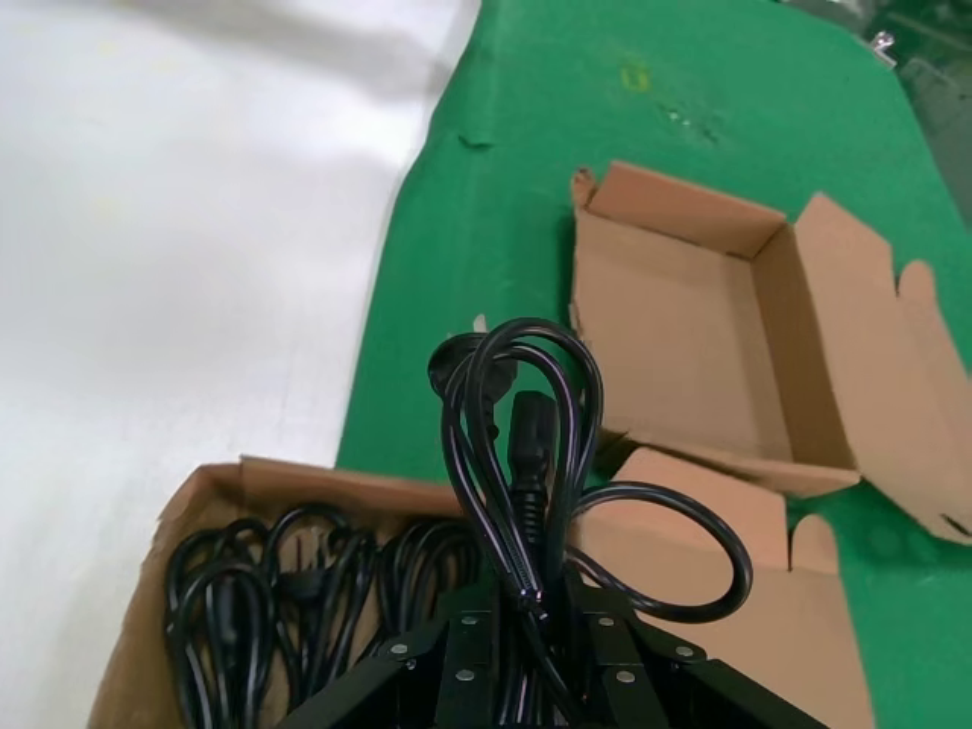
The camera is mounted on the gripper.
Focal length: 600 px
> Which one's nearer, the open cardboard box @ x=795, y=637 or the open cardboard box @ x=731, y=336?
open cardboard box @ x=795, y=637
